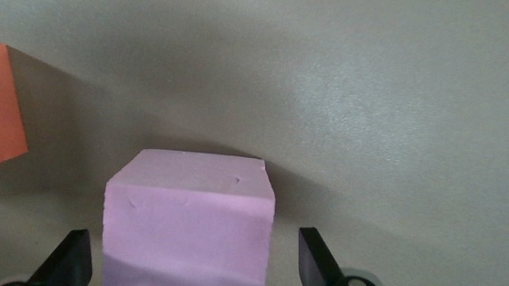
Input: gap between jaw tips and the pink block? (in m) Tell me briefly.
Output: Something like 0.040m.
